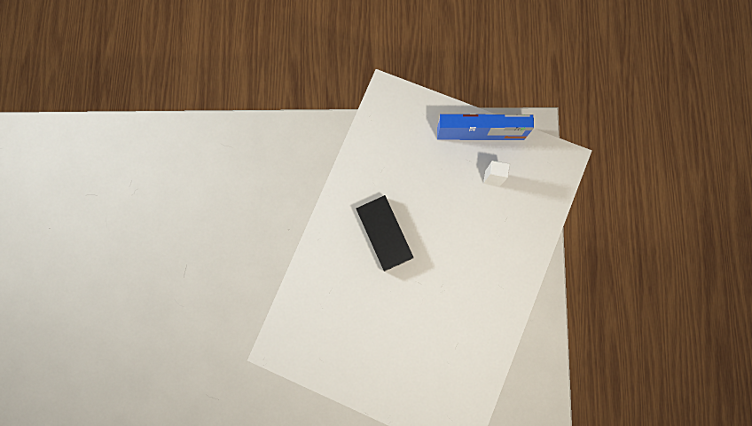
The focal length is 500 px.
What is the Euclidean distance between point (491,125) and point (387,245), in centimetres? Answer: 18.7
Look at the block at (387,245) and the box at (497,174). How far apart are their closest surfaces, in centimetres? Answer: 11.8
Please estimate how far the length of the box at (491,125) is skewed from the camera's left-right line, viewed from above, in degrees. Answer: 1
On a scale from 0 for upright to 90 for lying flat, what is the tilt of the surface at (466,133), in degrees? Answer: 0
